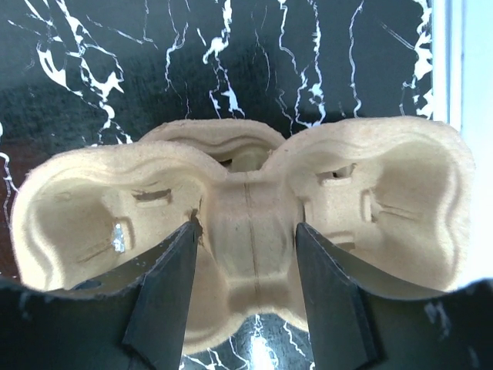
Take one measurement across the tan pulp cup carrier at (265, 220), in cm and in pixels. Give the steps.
True span ≈ 20.8 cm
Endpoints: (19, 269), (472, 180)
Span in the image = √((472 − 19)² + (269 − 180)²) = 462 px
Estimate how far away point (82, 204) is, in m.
0.154
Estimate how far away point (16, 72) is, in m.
0.209
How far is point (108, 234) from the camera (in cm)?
16.9
